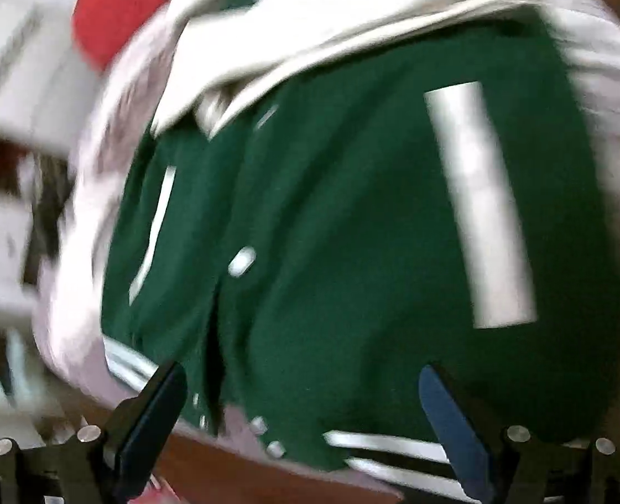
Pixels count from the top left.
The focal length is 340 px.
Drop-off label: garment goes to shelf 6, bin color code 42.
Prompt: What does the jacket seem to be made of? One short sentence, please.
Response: It seems to be made of a soft knit or fleece-like fabric.

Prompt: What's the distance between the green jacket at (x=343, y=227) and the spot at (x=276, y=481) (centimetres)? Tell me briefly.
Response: Around 84.6 centimeters, point to point.

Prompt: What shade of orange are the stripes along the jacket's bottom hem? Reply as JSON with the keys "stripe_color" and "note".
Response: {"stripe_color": "white", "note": "The stripes along the hem are white, not orange."}

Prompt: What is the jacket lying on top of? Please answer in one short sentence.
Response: The jacket is lying on top of a pale, pinkish cloth.

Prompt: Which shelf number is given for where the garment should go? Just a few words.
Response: Shelf 6

